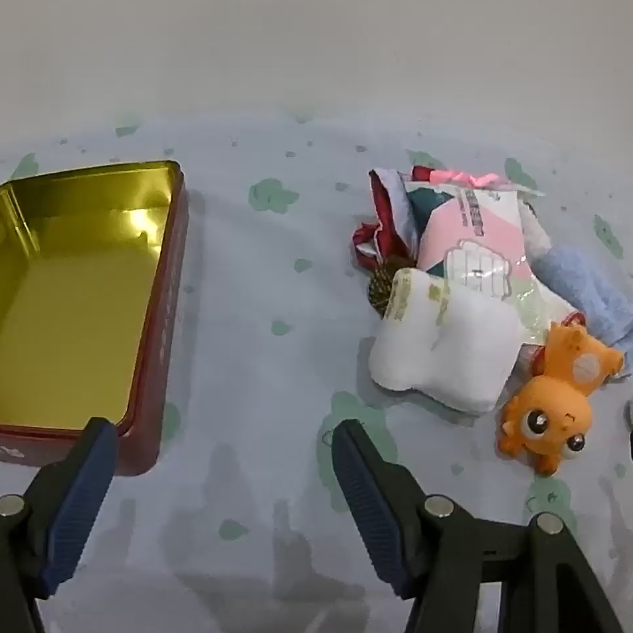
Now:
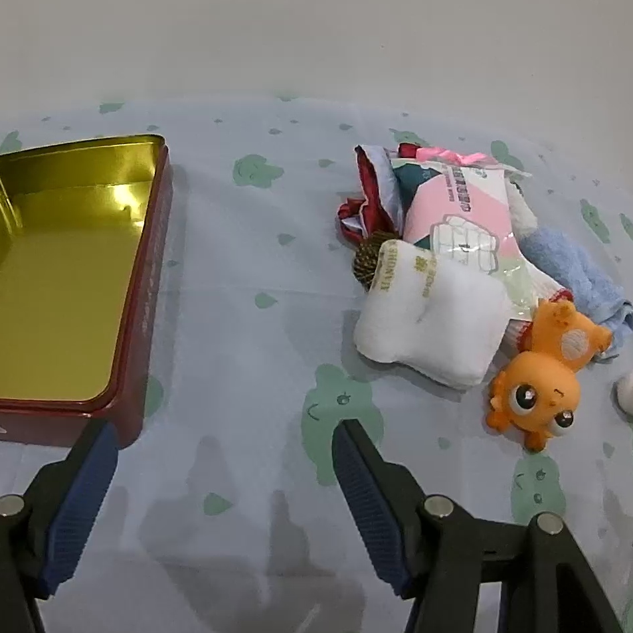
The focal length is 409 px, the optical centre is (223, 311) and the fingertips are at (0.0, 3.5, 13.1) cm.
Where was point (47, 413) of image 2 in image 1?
[65, 440]
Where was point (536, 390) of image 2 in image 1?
[548, 415]
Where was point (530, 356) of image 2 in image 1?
[542, 380]
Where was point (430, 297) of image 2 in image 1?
[443, 324]
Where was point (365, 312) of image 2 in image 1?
[379, 340]
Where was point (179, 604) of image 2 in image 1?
[192, 623]
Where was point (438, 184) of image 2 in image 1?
[451, 209]
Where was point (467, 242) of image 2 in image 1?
[481, 267]
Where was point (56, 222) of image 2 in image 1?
[74, 246]
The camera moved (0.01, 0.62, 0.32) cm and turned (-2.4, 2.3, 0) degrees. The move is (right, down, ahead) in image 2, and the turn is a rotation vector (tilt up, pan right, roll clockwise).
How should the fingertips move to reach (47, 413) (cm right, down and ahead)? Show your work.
Same point in image 1: (65, 440)
Lens distortion: too large to triangulate
Depth ≈ 16.2 cm
Right of the camera ≈ -7.6 cm
Down from the camera ≈ 4.4 cm
From the fingertips = (right, down, depth) − fingertips = (-7.6, 4.4, 16.2) − (0.0, 3.5, 13.1) = (-7.6, 0.9, 3.1) cm
Would the fingertips close on that exact spot? no
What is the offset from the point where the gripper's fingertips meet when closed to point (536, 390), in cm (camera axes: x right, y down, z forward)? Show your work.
Same point in image 1: (548, 415)
Lens distortion: too large to triangulate
Depth ≈ 16.3 cm
Right of the camera ≈ 16.2 cm
Down from the camera ≈ 4.1 cm
From the fingertips = (right, down, depth) − fingertips = (16.2, 4.1, 16.3) − (0.0, 3.5, 13.1) = (16.2, 0.6, 3.2) cm
Would the fingertips close on that exact spot? no
